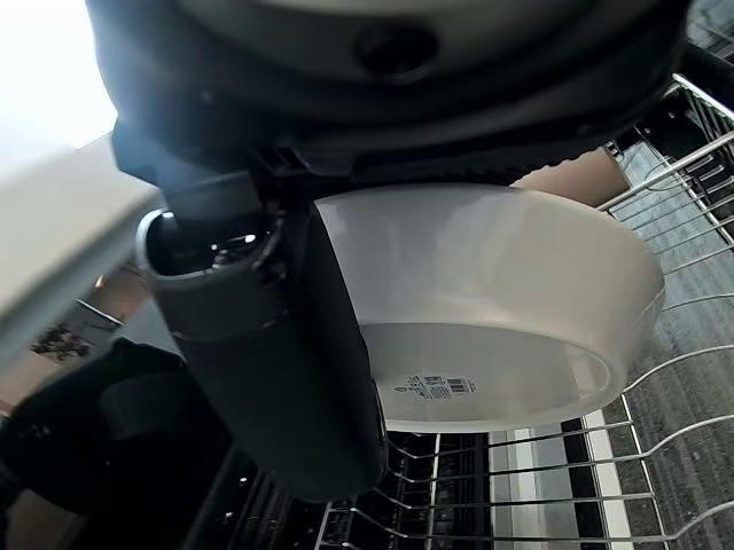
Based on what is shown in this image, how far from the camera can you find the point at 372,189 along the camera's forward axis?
8.8 centimetres

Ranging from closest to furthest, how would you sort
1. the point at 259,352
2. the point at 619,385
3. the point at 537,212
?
the point at 259,352
the point at 537,212
the point at 619,385

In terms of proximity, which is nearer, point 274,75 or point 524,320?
point 274,75

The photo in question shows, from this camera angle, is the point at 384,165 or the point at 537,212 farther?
the point at 537,212

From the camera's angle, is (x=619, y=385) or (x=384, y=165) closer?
(x=384, y=165)

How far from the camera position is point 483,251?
8.5 cm

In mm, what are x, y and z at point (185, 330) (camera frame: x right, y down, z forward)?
(-30, 7, 58)

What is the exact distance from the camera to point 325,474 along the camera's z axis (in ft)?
0.27

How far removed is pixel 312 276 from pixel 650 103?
57 mm

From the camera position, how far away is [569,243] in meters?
0.09

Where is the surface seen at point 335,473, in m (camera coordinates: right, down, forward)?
(-0.007, 0.045, 0.083)

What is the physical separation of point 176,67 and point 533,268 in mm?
83

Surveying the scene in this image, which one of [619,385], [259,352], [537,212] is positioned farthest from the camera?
[619,385]

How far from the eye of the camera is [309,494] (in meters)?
0.09

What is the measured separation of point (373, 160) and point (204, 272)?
0.03 m

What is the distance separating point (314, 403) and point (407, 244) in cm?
4.4

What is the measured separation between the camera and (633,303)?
0.10m

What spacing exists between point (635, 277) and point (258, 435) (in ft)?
0.36

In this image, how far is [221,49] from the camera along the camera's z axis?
43 millimetres

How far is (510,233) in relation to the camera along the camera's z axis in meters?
0.09

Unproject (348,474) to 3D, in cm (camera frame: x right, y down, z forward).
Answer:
(-0.4, 4.5, 8.4)

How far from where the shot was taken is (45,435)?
0.478 feet
